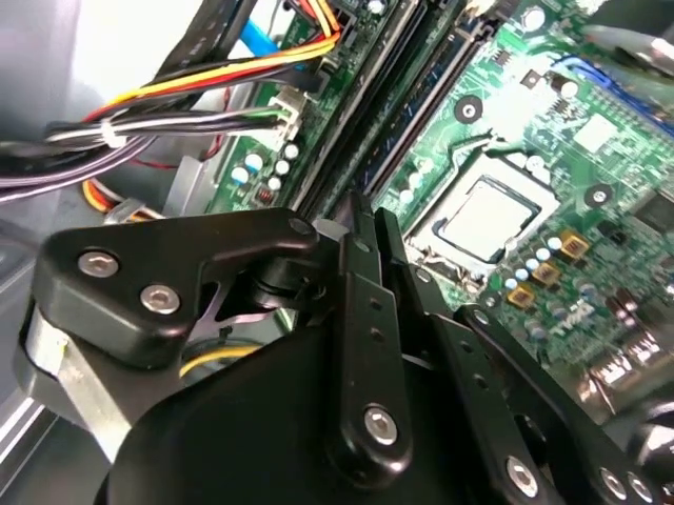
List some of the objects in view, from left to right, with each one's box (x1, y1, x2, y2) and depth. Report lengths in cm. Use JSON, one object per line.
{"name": "multicolored power cable", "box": [85, 0, 340, 121], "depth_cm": 12.9}
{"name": "green computer motherboard", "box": [211, 0, 674, 369], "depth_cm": 18.7}
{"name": "blue cable", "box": [240, 20, 279, 57], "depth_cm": 13.2}
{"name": "blue cable", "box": [552, 56, 674, 138], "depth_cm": 15.1}

